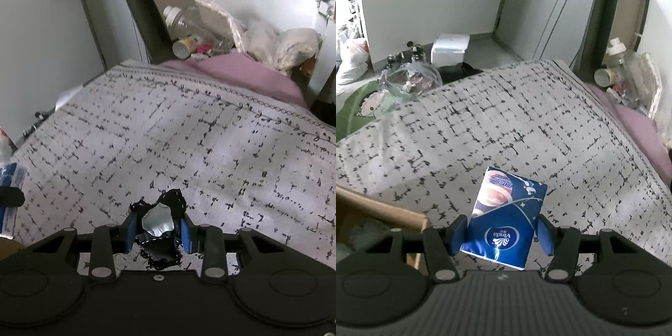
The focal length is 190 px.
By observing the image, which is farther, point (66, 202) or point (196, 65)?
point (196, 65)

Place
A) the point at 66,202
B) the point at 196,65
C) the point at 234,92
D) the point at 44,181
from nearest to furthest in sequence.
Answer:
the point at 66,202, the point at 44,181, the point at 234,92, the point at 196,65

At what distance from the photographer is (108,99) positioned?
0.367m

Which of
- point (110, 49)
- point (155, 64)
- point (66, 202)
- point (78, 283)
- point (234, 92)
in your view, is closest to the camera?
point (78, 283)

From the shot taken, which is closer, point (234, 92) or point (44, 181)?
point (44, 181)

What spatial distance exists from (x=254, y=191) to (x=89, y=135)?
0.276 metres

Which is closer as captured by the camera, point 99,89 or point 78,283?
point 78,283

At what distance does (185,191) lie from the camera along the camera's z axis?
0.755 ft

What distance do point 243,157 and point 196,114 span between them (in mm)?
104

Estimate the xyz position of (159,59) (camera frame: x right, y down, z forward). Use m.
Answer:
(-0.020, -0.327, 0.518)

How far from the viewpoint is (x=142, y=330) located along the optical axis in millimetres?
34

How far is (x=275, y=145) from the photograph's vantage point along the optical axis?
24.5 cm

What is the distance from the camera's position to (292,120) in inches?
10.33

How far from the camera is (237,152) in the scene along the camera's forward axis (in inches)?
9.98

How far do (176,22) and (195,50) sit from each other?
0.111 metres

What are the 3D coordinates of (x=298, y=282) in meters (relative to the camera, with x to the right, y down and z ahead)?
(0.043, 0.036, 0.044)

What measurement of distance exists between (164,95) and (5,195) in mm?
302

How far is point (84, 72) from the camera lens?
1254 millimetres

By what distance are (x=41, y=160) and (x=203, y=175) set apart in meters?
0.291

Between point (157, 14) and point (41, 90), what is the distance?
3.382ft

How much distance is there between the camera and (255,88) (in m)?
0.346

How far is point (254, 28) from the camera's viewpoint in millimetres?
418

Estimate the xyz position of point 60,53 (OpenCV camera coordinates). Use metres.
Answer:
(-0.734, -0.800, 1.009)
